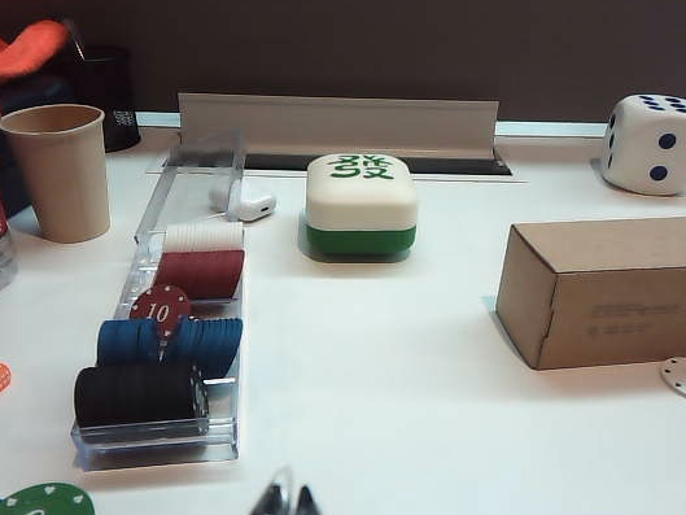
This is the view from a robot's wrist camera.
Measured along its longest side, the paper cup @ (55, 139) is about 110 mm.
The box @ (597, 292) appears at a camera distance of 334 mm.
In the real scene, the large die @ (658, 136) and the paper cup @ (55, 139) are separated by 529 mm, point to point.
